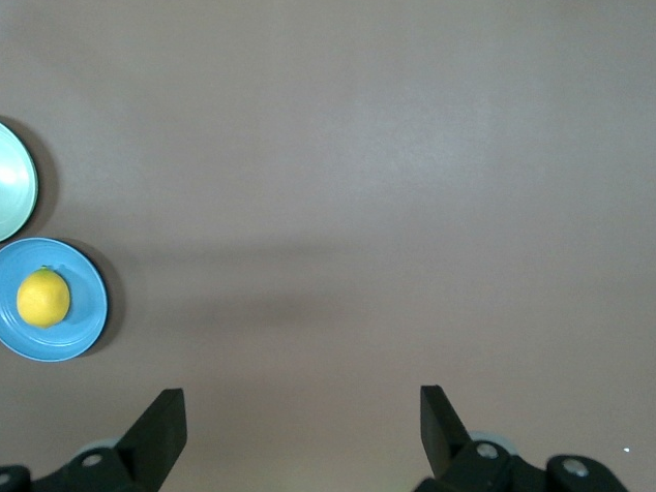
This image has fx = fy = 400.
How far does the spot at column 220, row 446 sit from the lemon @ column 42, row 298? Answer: About 358 millimetres.
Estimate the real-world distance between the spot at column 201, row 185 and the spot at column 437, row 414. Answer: About 549 millimetres.
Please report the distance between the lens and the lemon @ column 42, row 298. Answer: About 577 millimetres.
